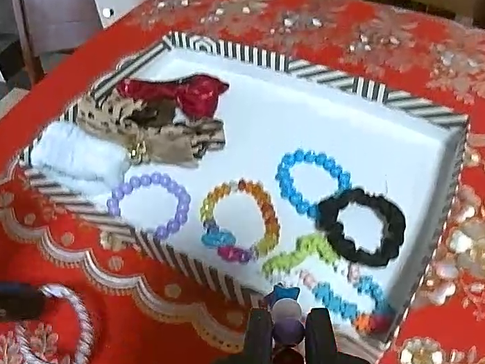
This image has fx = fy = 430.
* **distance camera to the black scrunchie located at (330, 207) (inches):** 12
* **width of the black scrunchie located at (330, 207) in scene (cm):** 6
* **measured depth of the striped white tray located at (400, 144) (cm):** 36
